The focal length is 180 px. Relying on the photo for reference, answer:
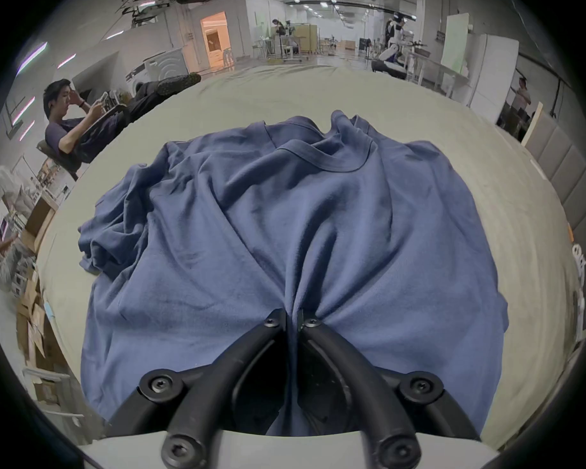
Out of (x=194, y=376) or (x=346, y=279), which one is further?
(x=346, y=279)

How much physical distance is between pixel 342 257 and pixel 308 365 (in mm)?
74

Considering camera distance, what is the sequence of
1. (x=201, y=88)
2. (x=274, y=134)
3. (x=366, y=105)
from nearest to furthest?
(x=274, y=134) < (x=366, y=105) < (x=201, y=88)

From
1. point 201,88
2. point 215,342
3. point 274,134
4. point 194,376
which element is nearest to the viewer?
point 194,376

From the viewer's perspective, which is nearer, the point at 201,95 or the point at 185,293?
the point at 185,293

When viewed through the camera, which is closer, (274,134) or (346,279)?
(346,279)

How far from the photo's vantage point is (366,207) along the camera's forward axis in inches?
5.36

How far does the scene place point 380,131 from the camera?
22.0 cm

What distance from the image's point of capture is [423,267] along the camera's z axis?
111mm

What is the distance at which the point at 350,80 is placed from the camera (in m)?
0.40

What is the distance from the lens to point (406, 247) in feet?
0.40

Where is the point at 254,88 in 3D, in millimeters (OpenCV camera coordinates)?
(-99, -382, 367)

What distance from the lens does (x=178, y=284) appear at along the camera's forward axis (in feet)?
0.38

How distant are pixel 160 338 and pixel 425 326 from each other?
19.2 cm

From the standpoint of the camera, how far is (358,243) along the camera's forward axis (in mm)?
123

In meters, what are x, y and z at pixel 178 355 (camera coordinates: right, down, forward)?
(-0.080, 0.086, 0.093)

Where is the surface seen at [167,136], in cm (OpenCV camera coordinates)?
(-23.6, -18.3, 25.8)

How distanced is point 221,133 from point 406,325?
10.20 inches

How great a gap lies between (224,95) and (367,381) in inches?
21.62

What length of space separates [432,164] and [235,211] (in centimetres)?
21.7

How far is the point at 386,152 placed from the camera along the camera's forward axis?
0.562 ft

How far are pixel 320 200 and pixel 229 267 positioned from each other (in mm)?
84

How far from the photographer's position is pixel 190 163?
0.17 m
